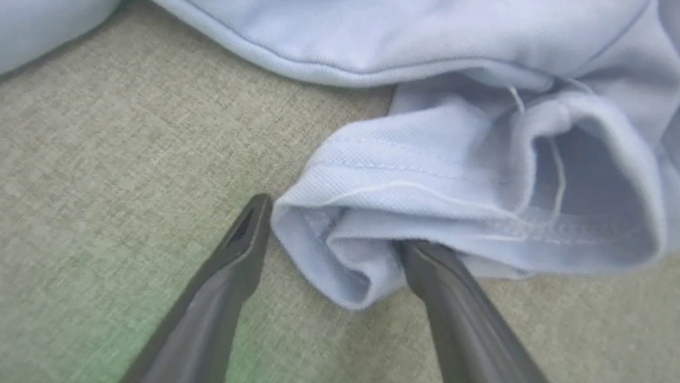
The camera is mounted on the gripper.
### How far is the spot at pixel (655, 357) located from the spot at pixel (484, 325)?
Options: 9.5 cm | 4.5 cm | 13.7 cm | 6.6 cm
9.5 cm

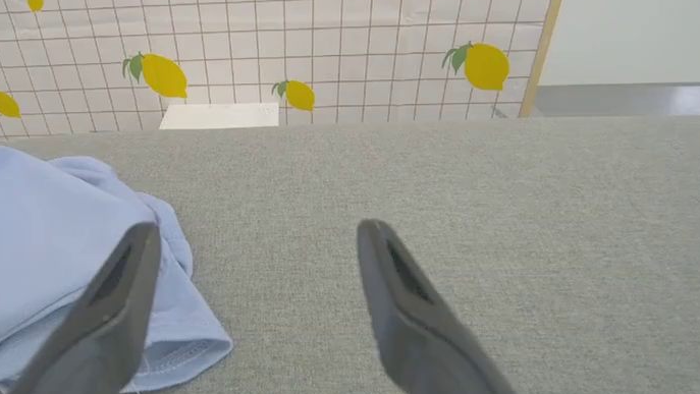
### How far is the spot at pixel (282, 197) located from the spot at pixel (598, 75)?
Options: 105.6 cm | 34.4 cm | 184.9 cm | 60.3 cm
105.6 cm

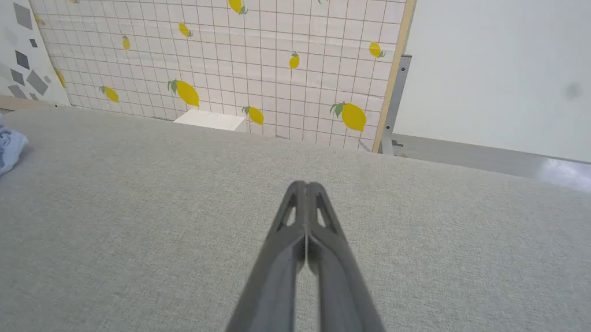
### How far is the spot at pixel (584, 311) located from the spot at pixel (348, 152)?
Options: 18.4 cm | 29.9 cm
29.9 cm

